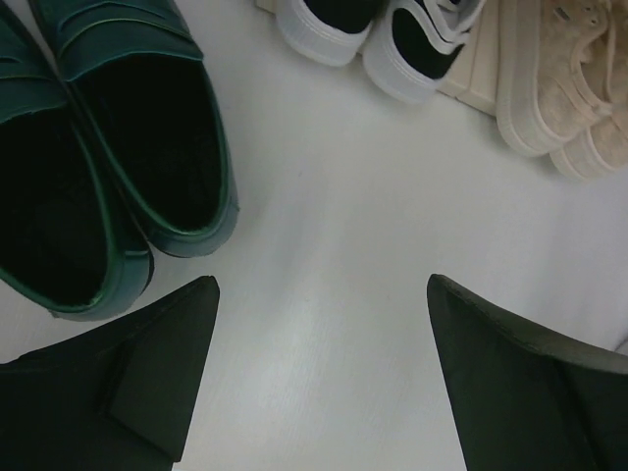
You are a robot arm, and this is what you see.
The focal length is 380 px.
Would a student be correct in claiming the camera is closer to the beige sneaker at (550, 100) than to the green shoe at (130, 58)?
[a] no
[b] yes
a
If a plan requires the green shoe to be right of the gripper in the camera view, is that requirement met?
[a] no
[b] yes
a
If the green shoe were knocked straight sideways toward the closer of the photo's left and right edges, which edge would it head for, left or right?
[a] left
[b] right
a
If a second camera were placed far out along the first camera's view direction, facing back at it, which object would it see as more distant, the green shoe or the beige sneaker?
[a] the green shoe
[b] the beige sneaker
a
